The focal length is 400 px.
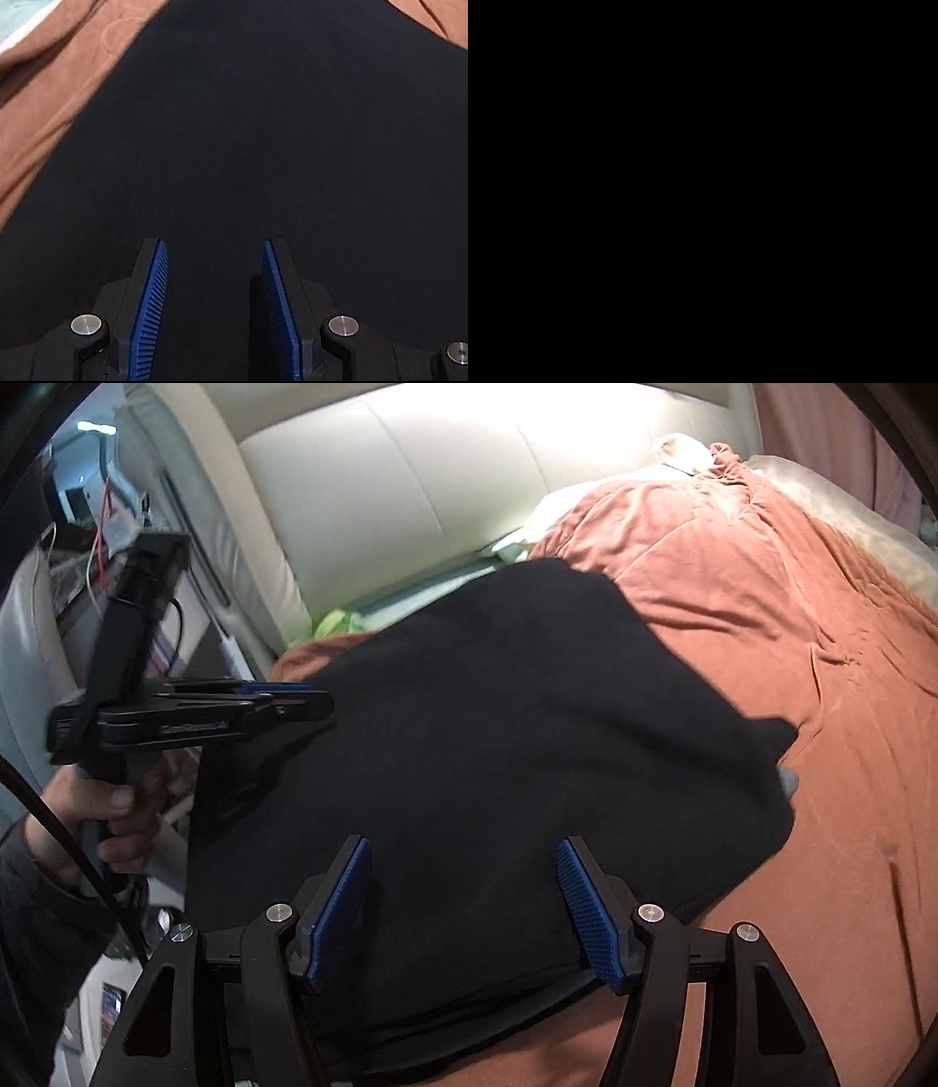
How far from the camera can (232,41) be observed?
17.7 cm

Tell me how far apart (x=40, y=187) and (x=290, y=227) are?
0.093m

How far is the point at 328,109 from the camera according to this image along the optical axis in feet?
0.554

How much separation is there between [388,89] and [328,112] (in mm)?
41

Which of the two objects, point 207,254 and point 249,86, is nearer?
point 207,254

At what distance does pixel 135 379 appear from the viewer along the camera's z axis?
70 mm

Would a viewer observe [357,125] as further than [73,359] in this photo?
Yes

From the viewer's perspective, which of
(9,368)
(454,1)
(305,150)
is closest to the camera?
(9,368)

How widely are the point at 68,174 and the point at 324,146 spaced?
4.00 inches

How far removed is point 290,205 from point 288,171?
0.014 m

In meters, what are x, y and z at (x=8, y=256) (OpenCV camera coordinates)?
(-0.076, 0.025, 0.120)

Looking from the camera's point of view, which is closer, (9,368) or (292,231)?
(9,368)

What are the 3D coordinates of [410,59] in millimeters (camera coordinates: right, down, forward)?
(99, -69, 197)

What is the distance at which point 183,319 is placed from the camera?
12.5 cm

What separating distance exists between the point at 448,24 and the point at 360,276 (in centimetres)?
44.8

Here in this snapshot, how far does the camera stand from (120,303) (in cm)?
8.7

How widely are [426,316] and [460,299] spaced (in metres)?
0.021

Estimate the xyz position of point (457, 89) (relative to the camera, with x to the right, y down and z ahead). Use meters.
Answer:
(0.127, -0.053, 0.195)

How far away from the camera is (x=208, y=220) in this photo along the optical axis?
0.460 feet

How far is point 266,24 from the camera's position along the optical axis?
185 mm

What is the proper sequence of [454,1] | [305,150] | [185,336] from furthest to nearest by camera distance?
[454,1] → [305,150] → [185,336]

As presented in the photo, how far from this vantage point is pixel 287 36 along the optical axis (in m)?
0.184

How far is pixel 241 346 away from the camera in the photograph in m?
0.123
